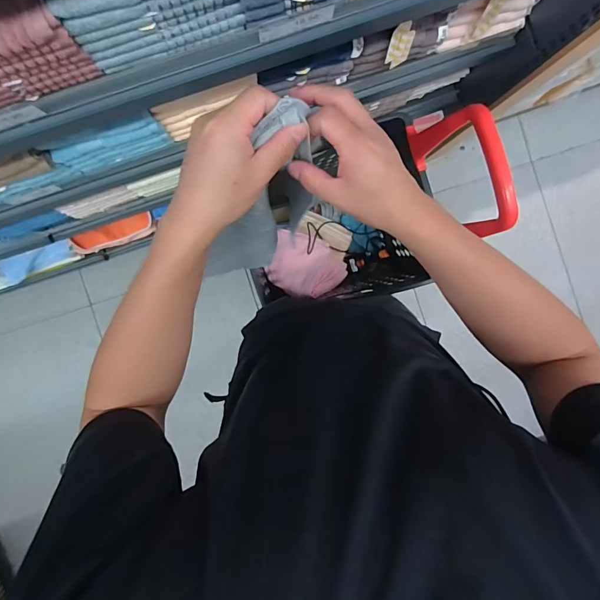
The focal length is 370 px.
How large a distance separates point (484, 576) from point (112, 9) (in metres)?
0.549

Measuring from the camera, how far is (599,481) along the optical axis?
235 mm

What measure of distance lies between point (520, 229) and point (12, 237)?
1.938m

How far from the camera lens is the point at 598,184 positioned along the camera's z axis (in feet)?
5.252

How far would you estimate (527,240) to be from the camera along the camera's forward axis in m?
1.667

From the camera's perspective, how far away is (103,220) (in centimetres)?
113.2

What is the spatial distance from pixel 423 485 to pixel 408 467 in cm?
1.5

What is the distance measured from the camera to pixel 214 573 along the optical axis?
20.6cm

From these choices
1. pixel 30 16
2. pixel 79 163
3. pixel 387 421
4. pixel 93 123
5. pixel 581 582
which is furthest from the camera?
pixel 79 163

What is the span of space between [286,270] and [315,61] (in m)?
0.587

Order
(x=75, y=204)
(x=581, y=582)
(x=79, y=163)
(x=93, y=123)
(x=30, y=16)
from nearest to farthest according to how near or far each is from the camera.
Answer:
(x=581, y=582) → (x=30, y=16) → (x=93, y=123) → (x=79, y=163) → (x=75, y=204)

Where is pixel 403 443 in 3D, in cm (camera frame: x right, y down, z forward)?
(7.3, 9.9, 27.4)

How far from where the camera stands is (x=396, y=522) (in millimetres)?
224

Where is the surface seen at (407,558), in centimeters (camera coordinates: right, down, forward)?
(5.6, 13.1, 20.6)

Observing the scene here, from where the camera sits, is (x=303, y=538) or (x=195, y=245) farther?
(x=195, y=245)

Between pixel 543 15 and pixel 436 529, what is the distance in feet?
3.056

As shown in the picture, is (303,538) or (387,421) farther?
(387,421)

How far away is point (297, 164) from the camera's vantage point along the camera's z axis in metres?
0.324

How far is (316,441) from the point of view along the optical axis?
28.4 cm

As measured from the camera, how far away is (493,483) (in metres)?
0.238

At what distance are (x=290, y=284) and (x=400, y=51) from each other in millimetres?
633

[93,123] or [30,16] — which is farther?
[93,123]

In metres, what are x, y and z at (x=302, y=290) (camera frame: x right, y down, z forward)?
(0.007, -0.034, 1.060)
